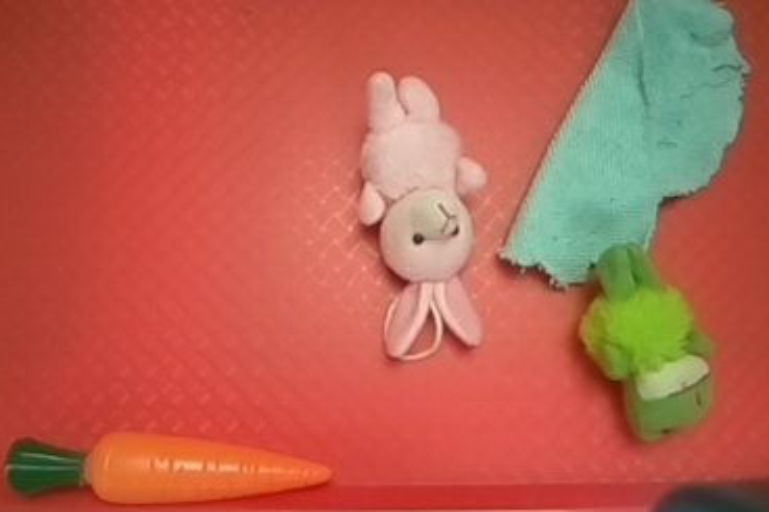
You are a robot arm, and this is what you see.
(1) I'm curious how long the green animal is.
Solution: It's about 7.4 cm long.
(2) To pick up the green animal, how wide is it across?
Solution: It's about 4.2 cm across.
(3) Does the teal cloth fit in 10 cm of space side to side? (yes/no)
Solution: Yes.
